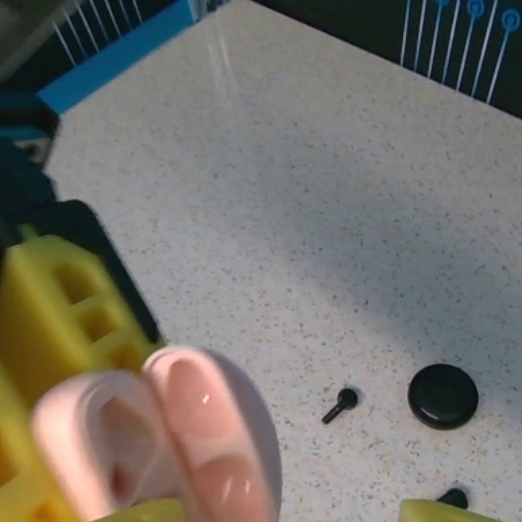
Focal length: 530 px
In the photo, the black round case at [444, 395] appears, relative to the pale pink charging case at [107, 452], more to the right.
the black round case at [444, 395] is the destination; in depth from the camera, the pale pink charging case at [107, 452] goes farther
